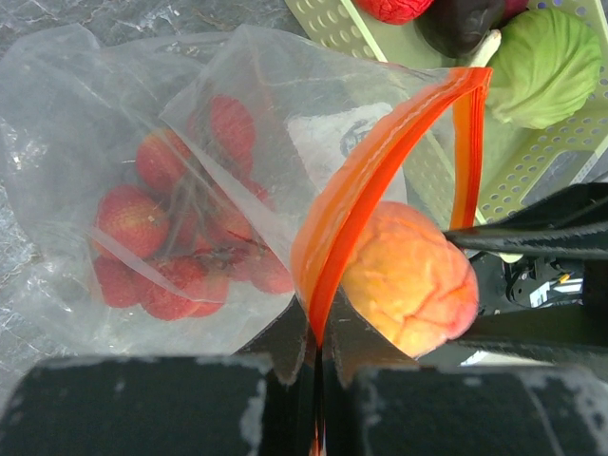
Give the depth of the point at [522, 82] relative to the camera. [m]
around 0.334 m
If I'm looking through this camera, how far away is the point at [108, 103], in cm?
around 26.9 cm
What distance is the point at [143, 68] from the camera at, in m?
around 0.276 m
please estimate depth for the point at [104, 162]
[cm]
around 27.1 cm
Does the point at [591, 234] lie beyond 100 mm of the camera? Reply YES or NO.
YES
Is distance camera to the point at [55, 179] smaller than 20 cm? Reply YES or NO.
NO
